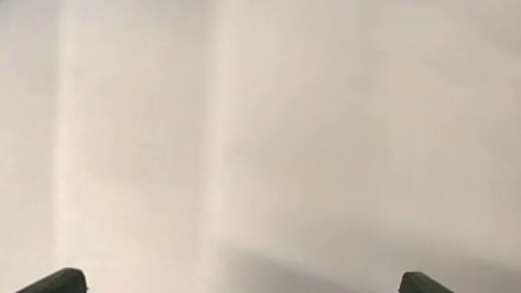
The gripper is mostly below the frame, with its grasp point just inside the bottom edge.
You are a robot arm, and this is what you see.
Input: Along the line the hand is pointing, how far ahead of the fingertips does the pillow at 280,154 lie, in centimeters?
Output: 10.0 cm
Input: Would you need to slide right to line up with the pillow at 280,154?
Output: yes
